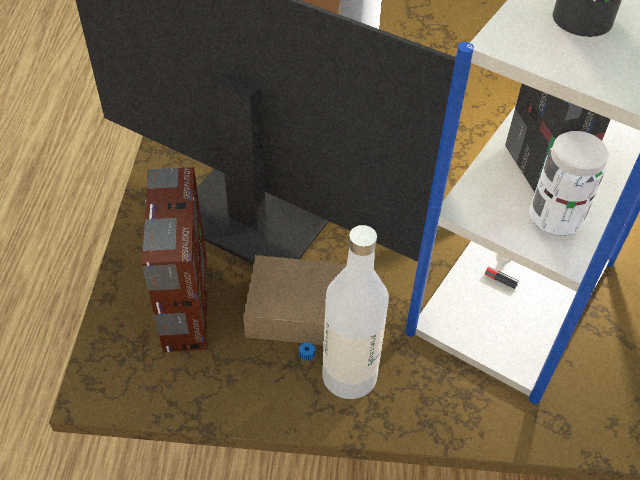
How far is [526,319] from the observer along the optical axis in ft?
3.838

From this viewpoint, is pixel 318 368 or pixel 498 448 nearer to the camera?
pixel 498 448

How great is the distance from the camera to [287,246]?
1253mm

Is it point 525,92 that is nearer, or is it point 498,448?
point 525,92

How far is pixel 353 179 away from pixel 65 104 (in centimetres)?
201.7

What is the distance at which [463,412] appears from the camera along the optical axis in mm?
1091

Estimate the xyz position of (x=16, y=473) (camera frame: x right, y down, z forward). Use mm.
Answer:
(-745, 573, 1992)

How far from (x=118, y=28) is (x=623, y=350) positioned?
85.3 centimetres

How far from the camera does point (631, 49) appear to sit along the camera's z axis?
785 mm

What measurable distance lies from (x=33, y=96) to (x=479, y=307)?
86.05 inches

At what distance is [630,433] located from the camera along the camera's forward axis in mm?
1076

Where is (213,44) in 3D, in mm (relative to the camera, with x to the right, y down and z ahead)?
(-140, -258, 1070)

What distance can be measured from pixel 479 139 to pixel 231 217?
0.466m

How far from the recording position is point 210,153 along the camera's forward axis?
1244 mm

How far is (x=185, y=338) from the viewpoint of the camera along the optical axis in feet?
3.666

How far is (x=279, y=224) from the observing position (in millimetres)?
1281

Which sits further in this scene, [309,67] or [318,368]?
[318,368]
